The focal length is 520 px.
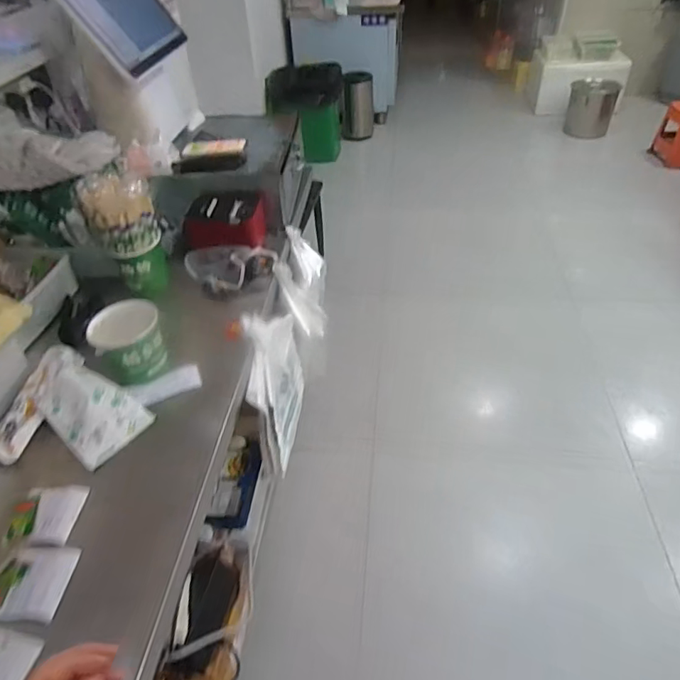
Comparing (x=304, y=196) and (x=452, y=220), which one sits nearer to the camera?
(x=304, y=196)

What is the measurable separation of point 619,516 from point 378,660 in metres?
0.814

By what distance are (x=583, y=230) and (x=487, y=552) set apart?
1.681 metres

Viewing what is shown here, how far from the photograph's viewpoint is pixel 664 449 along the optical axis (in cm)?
168.3

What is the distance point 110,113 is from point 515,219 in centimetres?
205.8

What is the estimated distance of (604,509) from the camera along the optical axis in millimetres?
1571

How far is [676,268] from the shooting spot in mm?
2188

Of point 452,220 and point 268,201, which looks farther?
point 452,220

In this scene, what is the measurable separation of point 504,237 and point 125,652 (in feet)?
7.722

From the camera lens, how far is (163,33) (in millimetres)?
1197

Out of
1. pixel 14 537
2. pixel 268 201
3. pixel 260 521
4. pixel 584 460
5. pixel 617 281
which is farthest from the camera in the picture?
pixel 617 281

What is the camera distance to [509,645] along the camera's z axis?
1296mm

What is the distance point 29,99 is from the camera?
1.089 meters

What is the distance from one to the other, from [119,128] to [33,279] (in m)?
0.425

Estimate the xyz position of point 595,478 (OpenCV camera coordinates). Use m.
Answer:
(0.798, 0.432, 1.650)

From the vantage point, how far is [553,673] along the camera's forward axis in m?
1.237

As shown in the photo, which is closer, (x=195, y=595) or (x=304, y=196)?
(x=195, y=595)

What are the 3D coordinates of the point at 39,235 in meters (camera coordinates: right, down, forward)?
(-0.605, -0.211, 1.019)

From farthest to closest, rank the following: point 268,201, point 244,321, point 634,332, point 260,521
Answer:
point 634,332
point 260,521
point 268,201
point 244,321

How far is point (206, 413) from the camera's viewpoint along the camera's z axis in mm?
831

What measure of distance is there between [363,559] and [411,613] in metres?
0.174

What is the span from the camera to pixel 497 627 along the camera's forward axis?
1341mm

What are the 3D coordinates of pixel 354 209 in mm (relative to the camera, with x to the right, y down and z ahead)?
(71, -685, 2689)
